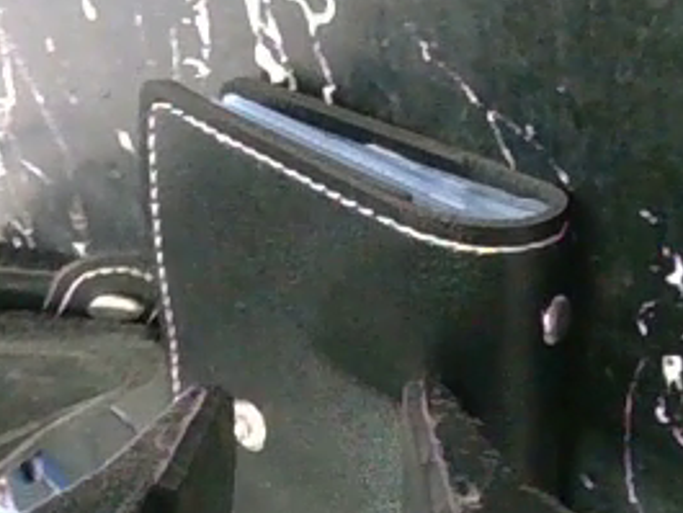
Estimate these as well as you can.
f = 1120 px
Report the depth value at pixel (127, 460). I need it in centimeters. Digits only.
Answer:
11.8
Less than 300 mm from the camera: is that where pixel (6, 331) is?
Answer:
Yes.
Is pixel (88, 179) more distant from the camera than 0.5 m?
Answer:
No.
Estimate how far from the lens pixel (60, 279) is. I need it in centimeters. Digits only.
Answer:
20.1
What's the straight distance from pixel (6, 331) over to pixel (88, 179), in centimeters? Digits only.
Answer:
8.7
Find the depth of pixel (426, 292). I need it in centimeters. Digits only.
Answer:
14.2
